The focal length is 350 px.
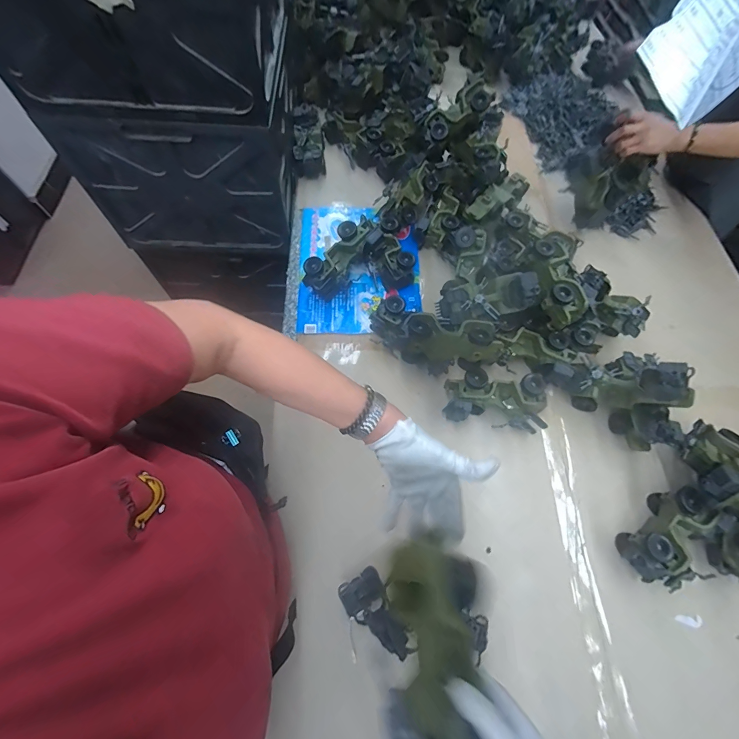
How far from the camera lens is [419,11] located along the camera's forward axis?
1.24 m

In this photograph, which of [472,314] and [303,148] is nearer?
[472,314]

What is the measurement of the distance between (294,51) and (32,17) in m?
0.72

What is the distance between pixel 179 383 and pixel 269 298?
2.950 feet

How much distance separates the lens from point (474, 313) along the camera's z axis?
2.359ft

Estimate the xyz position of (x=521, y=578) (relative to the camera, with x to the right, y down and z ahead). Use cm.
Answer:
(26.5, 36.3, 60.4)

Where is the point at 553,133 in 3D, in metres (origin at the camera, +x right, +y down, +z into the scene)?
(0.590, -0.754, 1.113)

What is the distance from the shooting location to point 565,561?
0.60m

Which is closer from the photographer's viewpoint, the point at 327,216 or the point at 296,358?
the point at 296,358

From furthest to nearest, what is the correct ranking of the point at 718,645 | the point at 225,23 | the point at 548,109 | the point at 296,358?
the point at 548,109 → the point at 718,645 → the point at 225,23 → the point at 296,358

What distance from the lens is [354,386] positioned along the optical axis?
1.276 ft

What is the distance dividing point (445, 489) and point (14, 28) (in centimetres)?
95.8

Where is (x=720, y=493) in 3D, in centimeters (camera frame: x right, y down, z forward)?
(57.7, 20.4, 57.1)

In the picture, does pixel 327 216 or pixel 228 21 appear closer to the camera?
pixel 228 21

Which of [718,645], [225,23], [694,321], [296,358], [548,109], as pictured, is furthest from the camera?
[548,109]

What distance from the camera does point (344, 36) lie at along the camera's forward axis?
970 millimetres

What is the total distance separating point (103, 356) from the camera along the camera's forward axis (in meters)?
0.20

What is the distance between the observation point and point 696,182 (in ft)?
3.29

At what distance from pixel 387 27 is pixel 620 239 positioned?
1030 mm

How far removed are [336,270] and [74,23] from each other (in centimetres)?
55.3

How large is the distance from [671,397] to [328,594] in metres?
0.68

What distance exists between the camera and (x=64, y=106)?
618 mm

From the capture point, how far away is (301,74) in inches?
42.01
